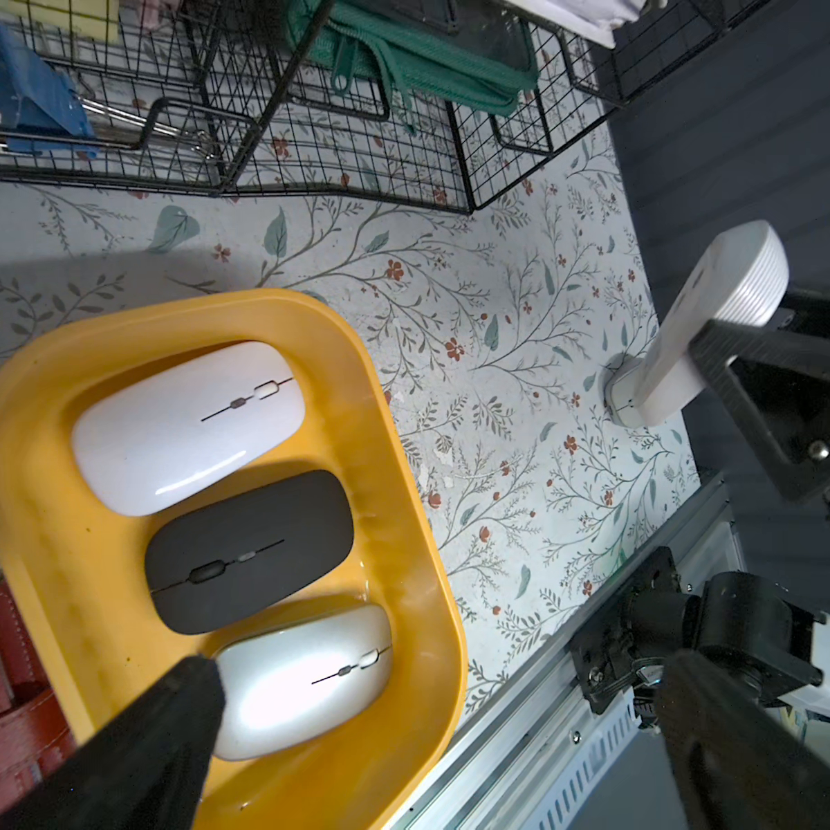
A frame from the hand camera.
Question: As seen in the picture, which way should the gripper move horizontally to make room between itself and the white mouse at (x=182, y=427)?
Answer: Right

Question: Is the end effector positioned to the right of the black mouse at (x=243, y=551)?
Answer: Yes

